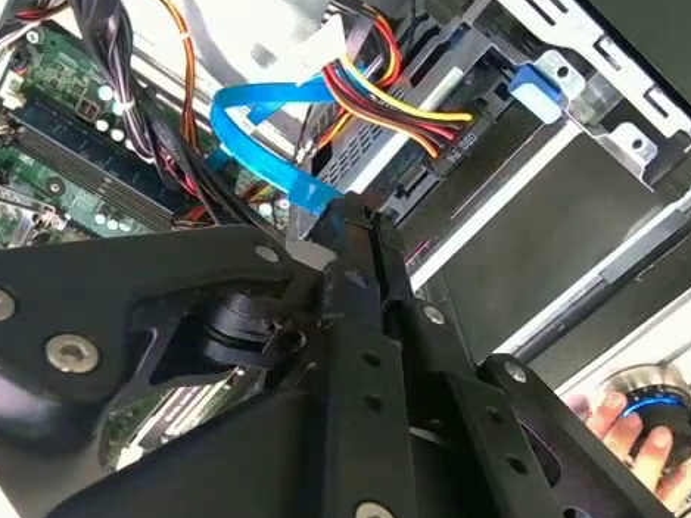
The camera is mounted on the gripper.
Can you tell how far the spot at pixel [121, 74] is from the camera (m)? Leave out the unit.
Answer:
0.238
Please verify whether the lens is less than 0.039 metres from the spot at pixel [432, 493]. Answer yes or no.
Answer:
no
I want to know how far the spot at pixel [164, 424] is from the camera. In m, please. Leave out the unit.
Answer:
0.347
